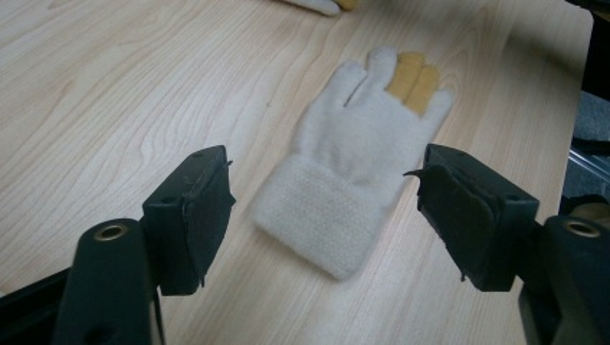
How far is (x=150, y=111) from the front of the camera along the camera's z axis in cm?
21.8

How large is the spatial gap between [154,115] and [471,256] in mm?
211

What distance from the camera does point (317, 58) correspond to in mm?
265

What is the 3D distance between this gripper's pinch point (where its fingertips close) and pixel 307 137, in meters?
0.120

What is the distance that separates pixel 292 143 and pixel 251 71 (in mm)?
72

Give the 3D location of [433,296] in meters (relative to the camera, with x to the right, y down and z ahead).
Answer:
(0.083, 0.080, 0.200)

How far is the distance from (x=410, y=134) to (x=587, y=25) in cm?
30.1

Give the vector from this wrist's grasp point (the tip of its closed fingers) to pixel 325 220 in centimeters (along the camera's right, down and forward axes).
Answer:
(0.8, 3.4, 8.1)

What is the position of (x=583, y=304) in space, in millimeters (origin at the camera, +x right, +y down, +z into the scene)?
(45, 21, 50)

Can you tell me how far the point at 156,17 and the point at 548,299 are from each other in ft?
0.976

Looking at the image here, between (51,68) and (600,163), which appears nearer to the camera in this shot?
(51,68)

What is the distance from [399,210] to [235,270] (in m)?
0.118

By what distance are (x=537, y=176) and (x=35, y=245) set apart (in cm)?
35.4

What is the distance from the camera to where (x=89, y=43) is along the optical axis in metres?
0.232

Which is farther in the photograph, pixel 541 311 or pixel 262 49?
pixel 262 49

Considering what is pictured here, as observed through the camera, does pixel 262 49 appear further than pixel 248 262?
Yes

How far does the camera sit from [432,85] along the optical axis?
0.891 feet

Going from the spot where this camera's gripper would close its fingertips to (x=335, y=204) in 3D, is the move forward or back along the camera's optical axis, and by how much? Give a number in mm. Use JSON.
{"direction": "forward", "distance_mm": 87}

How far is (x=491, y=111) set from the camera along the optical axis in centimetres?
27.5

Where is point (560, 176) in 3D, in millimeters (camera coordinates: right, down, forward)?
(214, 3, 260)

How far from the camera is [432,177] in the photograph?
0.098 metres

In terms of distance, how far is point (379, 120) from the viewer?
0.795 ft

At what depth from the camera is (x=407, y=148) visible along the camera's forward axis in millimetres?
239

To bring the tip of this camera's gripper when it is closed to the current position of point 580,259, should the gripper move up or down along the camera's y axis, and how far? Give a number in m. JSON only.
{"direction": "down", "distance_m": 0.021}

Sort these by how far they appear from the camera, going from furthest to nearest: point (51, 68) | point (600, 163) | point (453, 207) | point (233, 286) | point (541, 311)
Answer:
point (600, 163), point (51, 68), point (233, 286), point (453, 207), point (541, 311)

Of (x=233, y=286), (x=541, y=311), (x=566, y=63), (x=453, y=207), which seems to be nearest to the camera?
(x=541, y=311)

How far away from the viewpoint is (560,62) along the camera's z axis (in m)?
0.322
